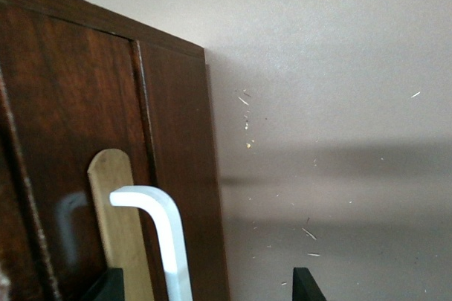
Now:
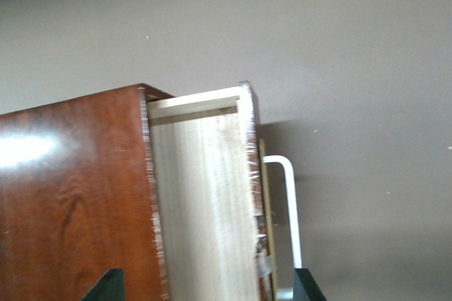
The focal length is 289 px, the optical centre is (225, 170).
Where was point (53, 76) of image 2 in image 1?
out of view
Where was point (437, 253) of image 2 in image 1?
out of view
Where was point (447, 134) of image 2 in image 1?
out of view
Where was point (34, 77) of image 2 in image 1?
out of view
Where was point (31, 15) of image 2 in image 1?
out of view
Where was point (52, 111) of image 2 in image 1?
out of view
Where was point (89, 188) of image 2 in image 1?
out of view
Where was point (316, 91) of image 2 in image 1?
[433, 4]
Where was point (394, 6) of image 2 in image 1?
out of view
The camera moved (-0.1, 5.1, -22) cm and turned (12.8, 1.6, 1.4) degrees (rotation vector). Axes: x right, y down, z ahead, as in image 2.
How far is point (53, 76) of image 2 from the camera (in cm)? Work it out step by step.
Same point in image 1: out of view, so can't triangulate
Estimated depth ≈ 60.1 cm
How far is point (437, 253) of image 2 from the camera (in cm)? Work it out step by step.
Same point in image 1: out of view, so can't triangulate
Estimated depth ≈ 41.4 cm
